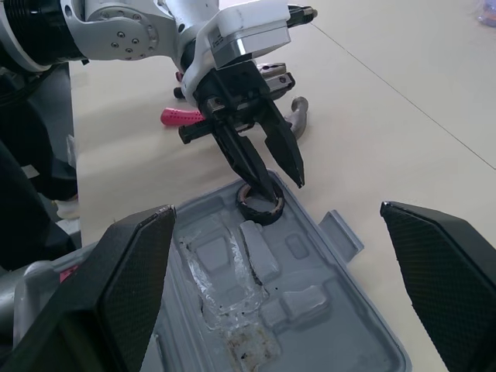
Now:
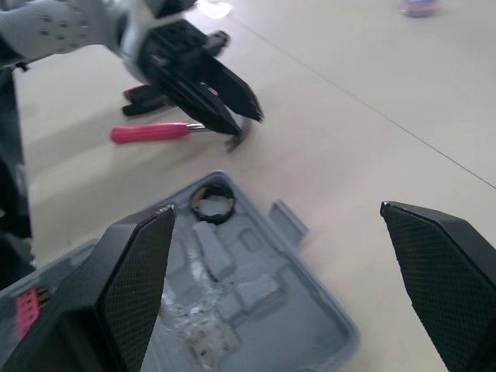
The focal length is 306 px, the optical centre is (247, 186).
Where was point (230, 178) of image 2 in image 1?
[280, 179]
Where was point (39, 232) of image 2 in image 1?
[84, 207]
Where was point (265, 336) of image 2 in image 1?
[307, 349]
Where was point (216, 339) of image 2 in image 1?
[258, 345]
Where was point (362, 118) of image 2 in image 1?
[423, 131]
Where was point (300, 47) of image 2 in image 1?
[360, 46]
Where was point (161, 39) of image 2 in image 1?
moved
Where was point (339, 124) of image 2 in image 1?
[398, 134]
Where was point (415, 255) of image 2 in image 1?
on the gripper
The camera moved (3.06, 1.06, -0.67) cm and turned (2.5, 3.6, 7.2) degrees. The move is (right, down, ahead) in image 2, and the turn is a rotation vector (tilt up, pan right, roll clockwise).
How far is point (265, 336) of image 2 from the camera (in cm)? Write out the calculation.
Same point in image 1: (307, 349)
Lens distortion: small
With the camera's turn undone = (307, 349) rotated by (-2.5, -3.6, -7.2) degrees = (309, 357)
Shift in x = 309 - 265 = 44 px
Pixels from centre = 309 - 247 = 62 px
Depth = (focal length * move right - pixels from centre * move ahead) / shift = (306 * 3.06 - 62 * (-0.67)) / 44 = (936.36 - (-41.54)) / 44 = 977.9 / 44 = 22.2 cm
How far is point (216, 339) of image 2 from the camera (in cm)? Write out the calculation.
Same point in image 1: (258, 345)
Lens distortion: small
With the camera's turn undone = (258, 345) rotated by (-2.5, -3.6, -7.2) degrees = (260, 360)
Shift in x = 260 - 216 = 44 px
Pixels from centre = 260 - 247 = 13 px
Depth = (focal length * move right - pixels from centre * move ahead) / shift = (306 * 3.06 - 13 * (-0.67)) / 44 = (936.36 - (-8.71)) / 44 = 945.07 / 44 = 21.5 cm
